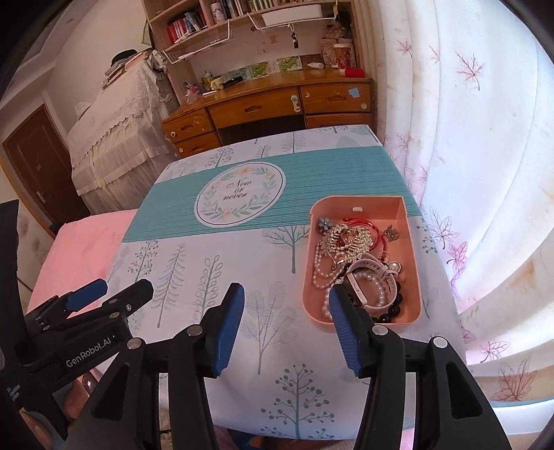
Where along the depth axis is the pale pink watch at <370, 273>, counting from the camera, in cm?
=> 25.6 cm
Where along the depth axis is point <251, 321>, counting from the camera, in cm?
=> 25.8 cm
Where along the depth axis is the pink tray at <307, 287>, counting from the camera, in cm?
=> 24.0 cm
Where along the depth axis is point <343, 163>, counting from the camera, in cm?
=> 42.0 cm
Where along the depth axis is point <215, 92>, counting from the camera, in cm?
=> 112.0 cm
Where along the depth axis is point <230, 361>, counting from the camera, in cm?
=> 22.7 cm
